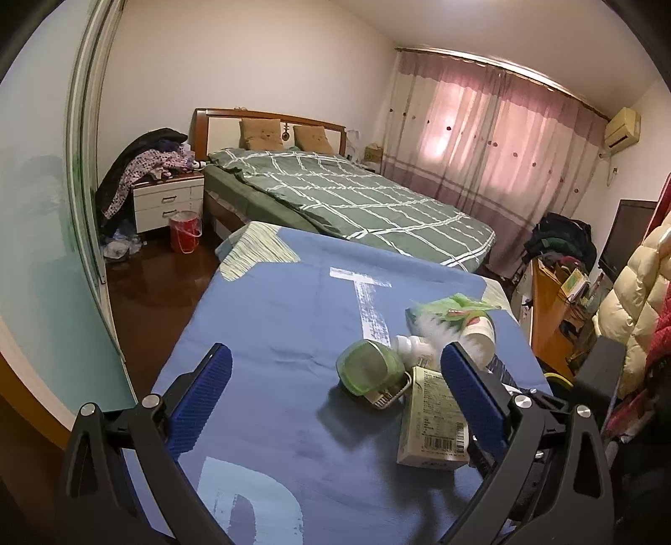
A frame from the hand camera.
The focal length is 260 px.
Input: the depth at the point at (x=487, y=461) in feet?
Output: 0.4 feet.
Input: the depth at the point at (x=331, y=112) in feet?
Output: 8.6 feet.
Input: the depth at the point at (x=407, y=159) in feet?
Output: 10.2 feet.
